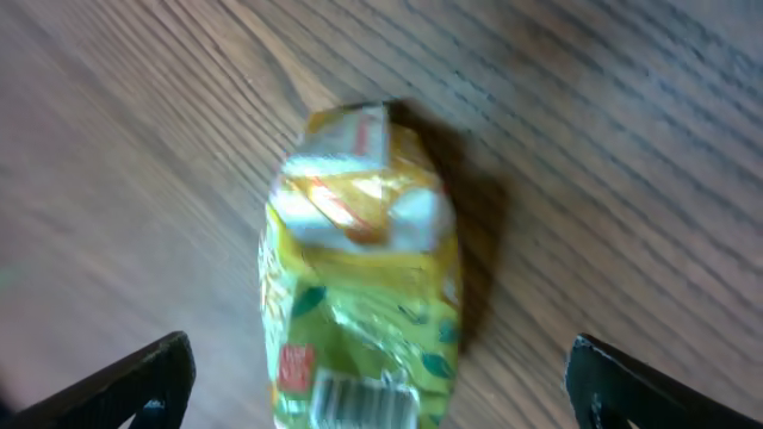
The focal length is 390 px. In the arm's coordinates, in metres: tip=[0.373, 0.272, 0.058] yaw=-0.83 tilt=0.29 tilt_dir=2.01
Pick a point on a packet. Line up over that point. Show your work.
Packet: at (359, 274)
Spot straight below the gripper: (397, 307)
Gap right in the picture ≈ -0.012 m
Gap up in the picture ≈ 0.009 m
Picture right, in the arm's axes = (cos(yaw), sin(yaw)) = (cos(-0.83), sin(-0.83)) = (0.675, -0.738)
Picture up, in the arm's axes = (-sin(yaw), cos(yaw)) = (0.738, 0.675)
Move = gap right × picture right + gap up × picture up = -0.012 × (0.675, -0.738) + 0.009 × (0.738, 0.675) = (-0.001, 0.015) m
New position = tip + move = (0.373, 0.272) + (-0.001, 0.015) = (0.372, 0.287) m
Length of the move = √((-0.001)² + 0.015²) = 0.015 m
Lined up before moving (within 0.02 m)? 0.015 < 0.02, so yes
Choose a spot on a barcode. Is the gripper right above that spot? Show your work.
Barcode: at (359, 400)
Spot straight below the gripper: (397, 307)
Gap right in the picture ≈ -0.009 m
Gap up in the picture ≈ -0.029 m
Picture right, in the arm's axes = (cos(yaw), sin(yaw)) = (cos(-0.83), sin(-0.83)) = (0.675, -0.738)
Picture up, in the arm's axes = (-sin(yaw), cos(yaw)) = (0.738, 0.675)
Move = gap right × picture right + gap up × picture up = -0.009 × (0.675, -0.738) + (-0.029) × (0.738, 0.675) = (-0.027, -0.013) m
New position = tip + move = (0.373, 0.272) + (-0.027, -0.013) = (0.346, 0.259) m
Length of the move = √((-0.027)² + (-0.013)²) = 0.030 m
Lined up (within 0.02 m)? 0.030 ≥ 0.02, so no
